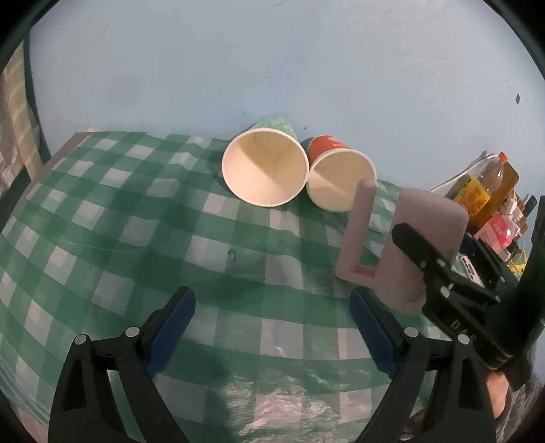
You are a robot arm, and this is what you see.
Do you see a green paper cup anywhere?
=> yes
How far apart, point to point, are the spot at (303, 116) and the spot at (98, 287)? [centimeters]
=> roughly 33.8 centimeters
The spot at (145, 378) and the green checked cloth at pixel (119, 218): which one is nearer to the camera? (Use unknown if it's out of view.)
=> the spot at (145, 378)
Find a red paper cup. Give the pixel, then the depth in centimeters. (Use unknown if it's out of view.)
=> (341, 177), 27.9 centimeters
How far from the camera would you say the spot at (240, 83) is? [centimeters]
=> roughly 24.0 centimeters
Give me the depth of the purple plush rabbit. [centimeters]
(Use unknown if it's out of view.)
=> unknown
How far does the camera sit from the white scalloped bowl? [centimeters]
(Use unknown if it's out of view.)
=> unknown
